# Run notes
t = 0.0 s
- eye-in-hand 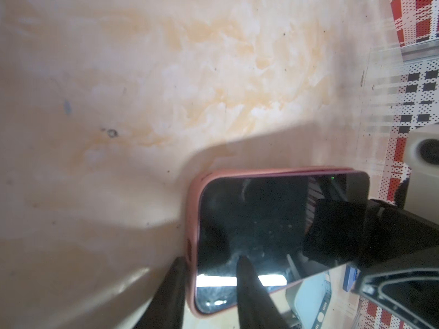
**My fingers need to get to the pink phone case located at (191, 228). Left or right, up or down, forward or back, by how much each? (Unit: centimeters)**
left 0.9, up 2.1, forward 0.6

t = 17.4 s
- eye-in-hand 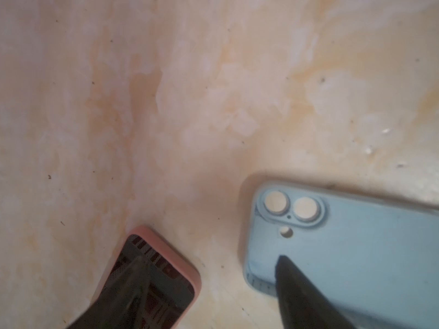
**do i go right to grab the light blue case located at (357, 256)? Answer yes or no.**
Yes

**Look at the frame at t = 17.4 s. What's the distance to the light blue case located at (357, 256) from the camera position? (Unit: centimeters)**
11.1

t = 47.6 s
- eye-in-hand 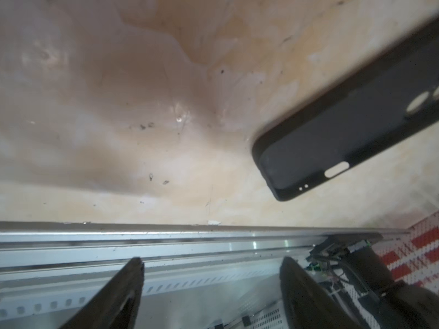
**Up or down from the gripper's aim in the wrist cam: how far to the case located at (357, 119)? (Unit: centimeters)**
up 5.7

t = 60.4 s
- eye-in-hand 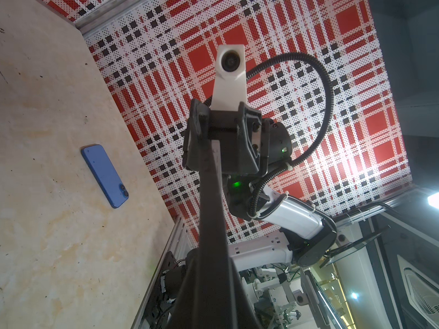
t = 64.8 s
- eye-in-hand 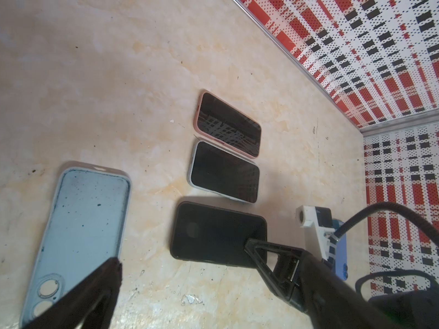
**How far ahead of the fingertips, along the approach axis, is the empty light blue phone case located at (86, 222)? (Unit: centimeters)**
9.9

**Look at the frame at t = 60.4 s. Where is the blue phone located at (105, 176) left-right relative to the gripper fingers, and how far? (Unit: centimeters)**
left 24.3

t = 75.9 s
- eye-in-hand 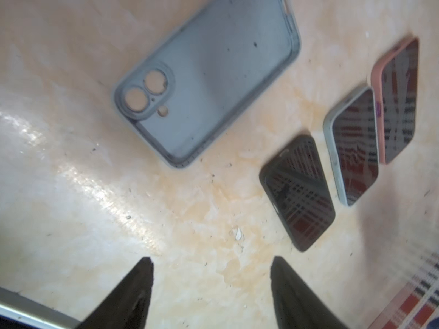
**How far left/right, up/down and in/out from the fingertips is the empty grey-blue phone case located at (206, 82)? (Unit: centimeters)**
left 0.2, up 7.5, forward 9.1

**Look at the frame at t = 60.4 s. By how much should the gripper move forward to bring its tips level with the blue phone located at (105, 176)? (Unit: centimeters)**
31.5

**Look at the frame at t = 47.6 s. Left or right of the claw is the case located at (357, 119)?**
right

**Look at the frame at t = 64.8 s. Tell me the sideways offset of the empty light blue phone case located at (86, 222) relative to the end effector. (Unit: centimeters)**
left 13.8

